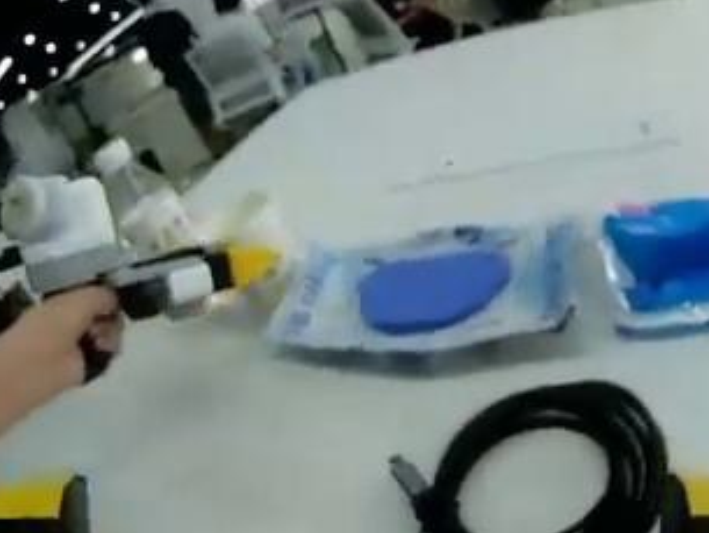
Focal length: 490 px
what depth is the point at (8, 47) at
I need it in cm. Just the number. 393.3
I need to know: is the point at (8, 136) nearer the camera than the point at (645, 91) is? No
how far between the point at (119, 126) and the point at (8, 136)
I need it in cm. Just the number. 137.6
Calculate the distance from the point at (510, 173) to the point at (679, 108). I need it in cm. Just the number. 19.0
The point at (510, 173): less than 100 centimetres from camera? Yes
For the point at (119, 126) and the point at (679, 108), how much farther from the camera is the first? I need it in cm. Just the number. 418.3
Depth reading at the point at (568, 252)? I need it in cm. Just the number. 26.2
